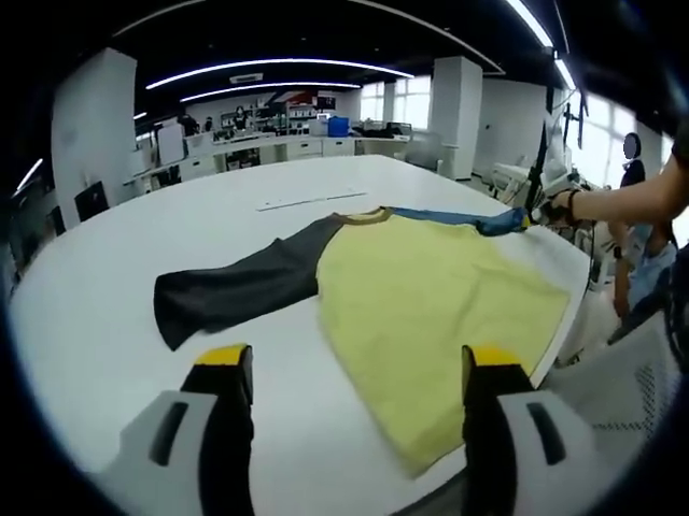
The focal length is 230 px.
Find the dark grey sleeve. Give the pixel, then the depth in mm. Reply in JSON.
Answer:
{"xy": [231, 288], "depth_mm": 269}

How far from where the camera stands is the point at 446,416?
14.7 cm

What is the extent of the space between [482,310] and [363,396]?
0.622 feet

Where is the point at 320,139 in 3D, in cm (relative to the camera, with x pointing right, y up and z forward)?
(-37.4, 125.5, 225.6)

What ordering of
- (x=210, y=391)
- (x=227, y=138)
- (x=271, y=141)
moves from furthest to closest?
(x=227, y=138)
(x=271, y=141)
(x=210, y=391)

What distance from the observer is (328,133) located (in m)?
2.445

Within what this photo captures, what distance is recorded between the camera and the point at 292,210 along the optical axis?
510 millimetres

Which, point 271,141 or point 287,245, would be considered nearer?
point 287,245

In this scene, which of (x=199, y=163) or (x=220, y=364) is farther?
(x=199, y=163)

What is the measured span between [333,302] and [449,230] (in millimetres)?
284

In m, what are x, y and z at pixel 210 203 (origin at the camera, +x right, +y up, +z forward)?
(-0.426, 0.147, 0.565)

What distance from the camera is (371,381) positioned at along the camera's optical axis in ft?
0.606

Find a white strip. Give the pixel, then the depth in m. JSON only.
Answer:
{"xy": [310, 199], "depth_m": 0.568}

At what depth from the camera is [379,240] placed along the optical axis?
40.1cm

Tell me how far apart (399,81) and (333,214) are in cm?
624.8

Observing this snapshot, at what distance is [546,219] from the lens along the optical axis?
1.198 ft

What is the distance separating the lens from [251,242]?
1.276 ft

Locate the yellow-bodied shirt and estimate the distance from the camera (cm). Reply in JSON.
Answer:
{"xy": [431, 301], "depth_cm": 27.1}

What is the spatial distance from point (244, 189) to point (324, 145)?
1.925m

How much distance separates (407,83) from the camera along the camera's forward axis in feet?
14.760
